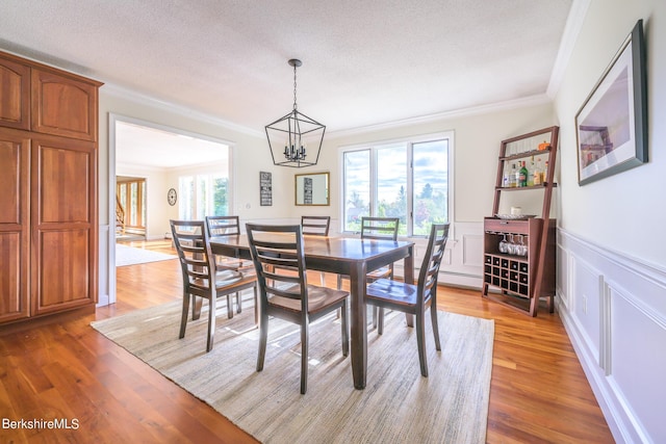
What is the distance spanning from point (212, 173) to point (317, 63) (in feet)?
22.1

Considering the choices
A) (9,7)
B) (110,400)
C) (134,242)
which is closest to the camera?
(110,400)

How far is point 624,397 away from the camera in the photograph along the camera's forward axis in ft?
4.41

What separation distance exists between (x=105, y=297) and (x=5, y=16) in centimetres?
256

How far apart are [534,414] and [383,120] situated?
3.83 meters

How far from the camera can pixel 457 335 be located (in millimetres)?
2465

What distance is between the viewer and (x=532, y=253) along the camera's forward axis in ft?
9.78

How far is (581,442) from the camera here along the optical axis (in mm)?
1354

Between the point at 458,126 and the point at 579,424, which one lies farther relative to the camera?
the point at 458,126

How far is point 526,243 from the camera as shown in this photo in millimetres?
3250

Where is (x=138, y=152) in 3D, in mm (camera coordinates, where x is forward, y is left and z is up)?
(7078, 4599, 1652)

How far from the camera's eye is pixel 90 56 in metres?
2.61

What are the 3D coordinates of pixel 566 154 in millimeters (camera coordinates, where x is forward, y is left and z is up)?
(2693, -2107, 610)

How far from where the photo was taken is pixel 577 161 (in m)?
2.24

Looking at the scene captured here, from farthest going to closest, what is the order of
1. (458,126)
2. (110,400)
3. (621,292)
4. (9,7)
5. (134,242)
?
(134,242)
(458,126)
(9,7)
(110,400)
(621,292)

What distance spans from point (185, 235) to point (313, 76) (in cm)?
194

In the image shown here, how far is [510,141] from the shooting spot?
3.37 meters

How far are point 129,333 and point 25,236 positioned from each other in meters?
1.22

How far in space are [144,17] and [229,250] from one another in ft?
5.73

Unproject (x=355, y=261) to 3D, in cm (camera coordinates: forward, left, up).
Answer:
(178, -13, -24)

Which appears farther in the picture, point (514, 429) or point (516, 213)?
point (516, 213)

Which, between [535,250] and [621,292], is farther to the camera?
[535,250]

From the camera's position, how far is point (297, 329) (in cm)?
258
